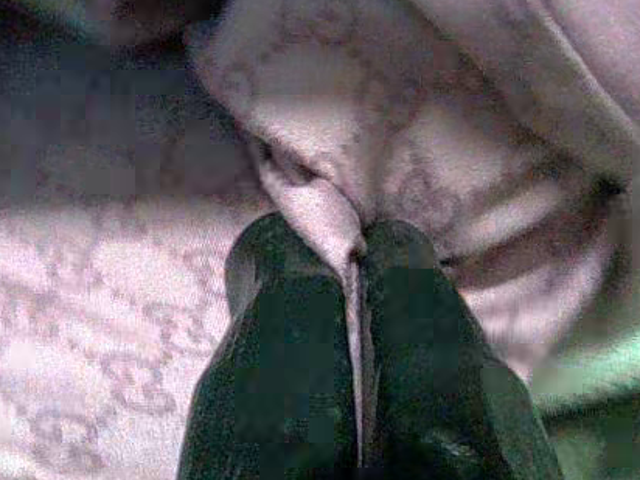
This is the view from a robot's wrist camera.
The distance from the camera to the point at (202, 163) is 10.9 cm.
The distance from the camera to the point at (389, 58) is 9.0 cm.
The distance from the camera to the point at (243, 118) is 9.1 cm.
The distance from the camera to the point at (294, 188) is 8.9 cm.
